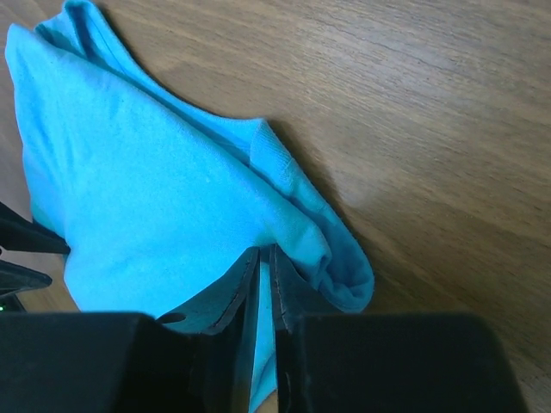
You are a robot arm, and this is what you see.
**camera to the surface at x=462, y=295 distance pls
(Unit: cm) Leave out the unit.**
11.1

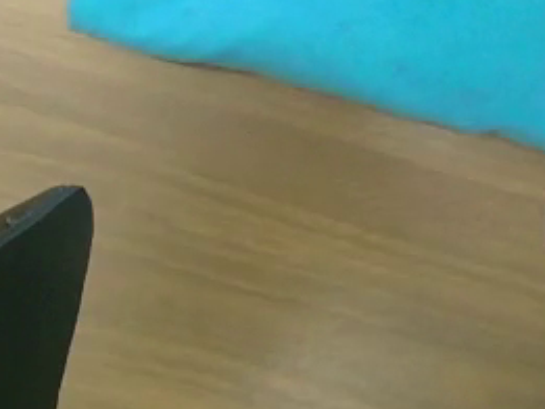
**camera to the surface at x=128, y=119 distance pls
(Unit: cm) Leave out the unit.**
34.0

